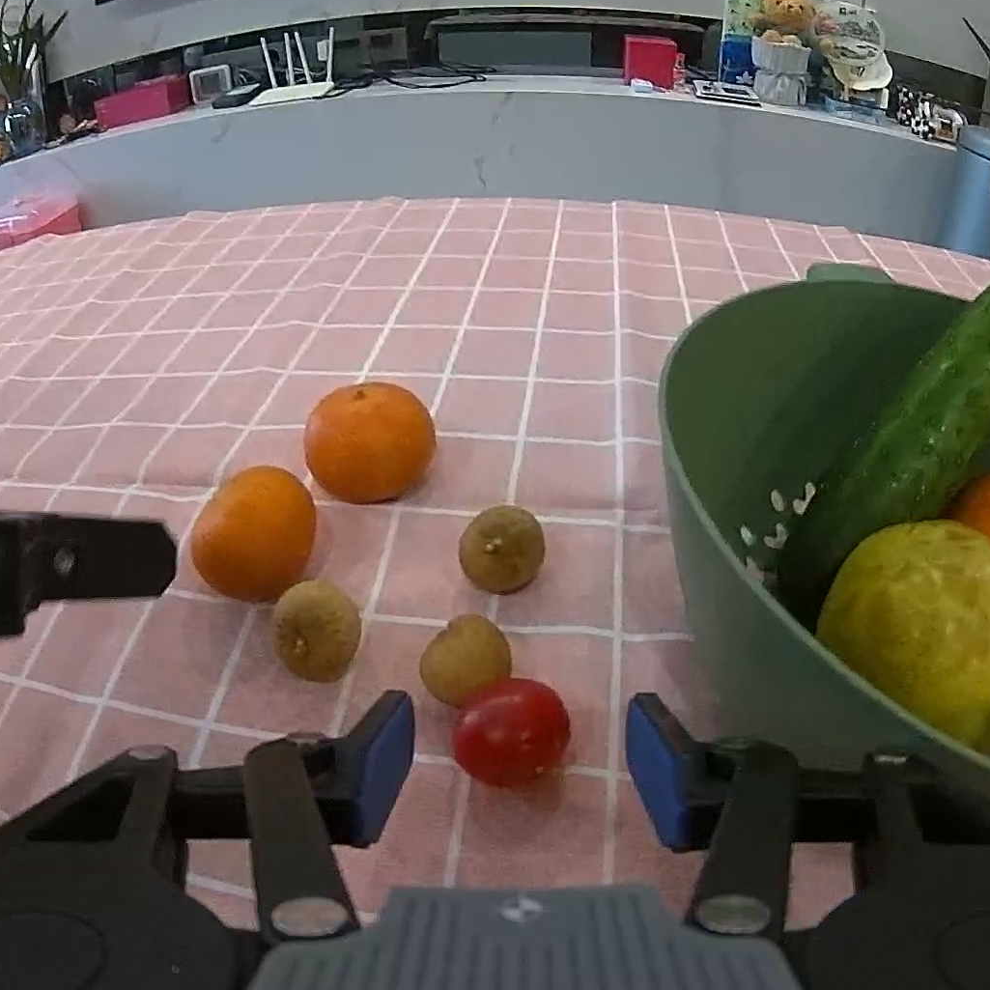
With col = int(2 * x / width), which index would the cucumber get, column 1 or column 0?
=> column 1
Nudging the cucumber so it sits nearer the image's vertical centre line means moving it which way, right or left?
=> left
